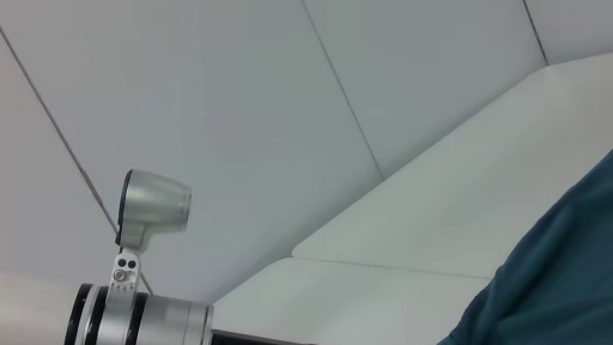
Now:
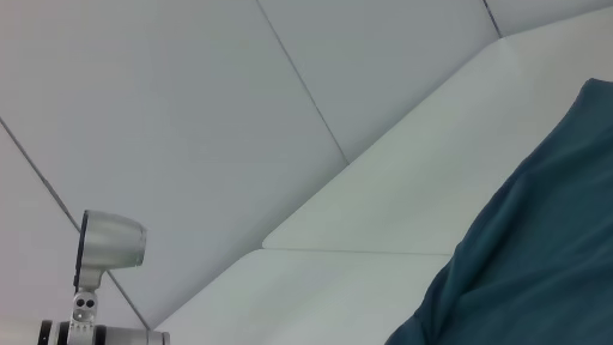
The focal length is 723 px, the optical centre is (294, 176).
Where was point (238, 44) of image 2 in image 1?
[284, 51]
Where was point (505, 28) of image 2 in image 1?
[553, 56]
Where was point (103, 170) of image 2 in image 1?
[141, 164]
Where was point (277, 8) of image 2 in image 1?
[325, 18]
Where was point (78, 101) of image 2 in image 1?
[122, 93]
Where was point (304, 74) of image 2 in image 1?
[347, 86]
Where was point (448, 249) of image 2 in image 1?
[487, 273]
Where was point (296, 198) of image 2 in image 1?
[328, 209]
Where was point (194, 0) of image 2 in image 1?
[245, 3]
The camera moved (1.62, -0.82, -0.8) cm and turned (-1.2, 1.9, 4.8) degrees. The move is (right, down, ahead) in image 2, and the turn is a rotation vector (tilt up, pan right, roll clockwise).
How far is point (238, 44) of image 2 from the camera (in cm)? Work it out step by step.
Same point in image 1: (284, 51)
Lens distortion: small
With the camera's turn undone = (284, 51) rotated by (1.2, -1.9, -4.8) degrees = (249, 37)
Disparity in x = 249 - 238 = 11 px
Pixels from centre = 249 - 294 = -45 px
Depth = (focal length * move right - pixels from centre * move ahead) / disparity = (723 * 1.62 - (-45) * (-0.8)) / 11 = (1171.26 - 36) / 11 = 1135.26 / 11 = 103.2 cm
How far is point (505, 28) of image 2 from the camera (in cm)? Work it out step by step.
Same point in image 1: (553, 56)
Lens distortion: small
With the camera's turn undone = (553, 56) rotated by (1.2, -1.9, -4.8) degrees = (516, 22)
Disparity in x = 516 - 505 = 11 px
Pixels from centre = 516 - 294 = 222 px
Depth = (focal length * move right - pixels from centre * move ahead) / disparity = (723 * 1.62 - 222 * (-0.8)) / 11 = (1171.26 - (-177.6)) / 11 = 1348.86 / 11 = 122.6 cm
